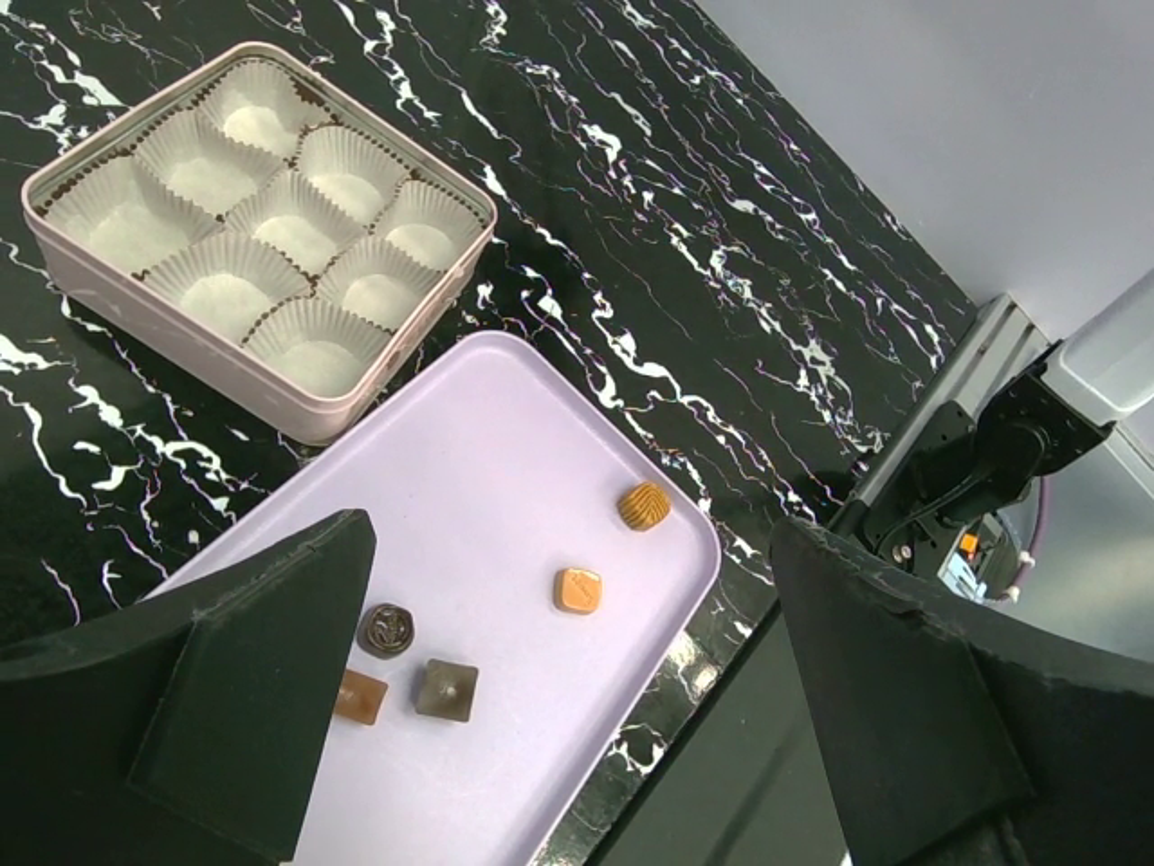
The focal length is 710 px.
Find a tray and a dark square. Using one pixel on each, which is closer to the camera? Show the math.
Tray: pixel (487, 473), depth: about 42.4 cm
Dark square: pixel (451, 684), depth: about 35.1 cm
Compare the depths: 35.1 < 42.4
Closer to the camera: dark square
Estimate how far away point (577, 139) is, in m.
0.578
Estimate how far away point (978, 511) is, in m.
0.526
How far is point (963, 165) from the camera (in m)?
0.708
